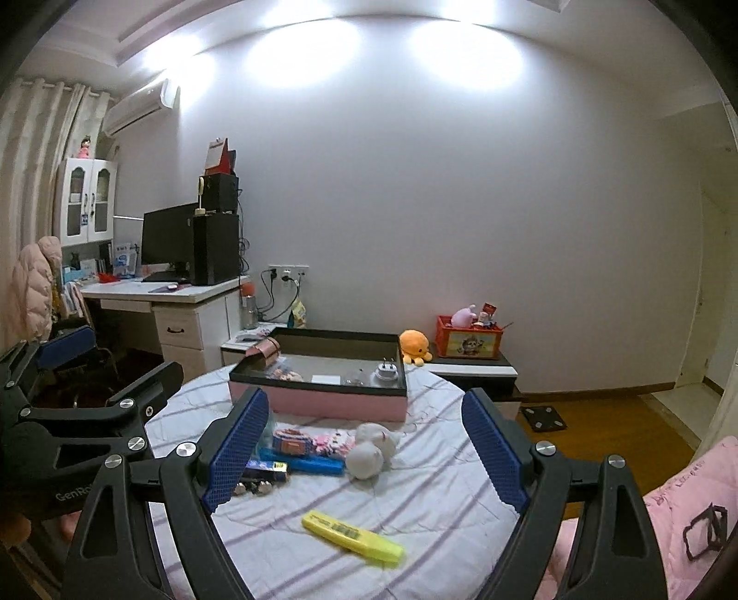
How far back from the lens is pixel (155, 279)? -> 1.41 metres
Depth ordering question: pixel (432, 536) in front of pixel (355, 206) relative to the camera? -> yes
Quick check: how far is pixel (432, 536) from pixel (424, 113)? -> 1.68 metres
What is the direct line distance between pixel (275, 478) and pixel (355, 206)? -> 1.37 metres
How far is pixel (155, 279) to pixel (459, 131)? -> 1.97 metres
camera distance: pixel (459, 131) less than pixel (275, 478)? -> no
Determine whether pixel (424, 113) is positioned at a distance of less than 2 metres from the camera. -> yes
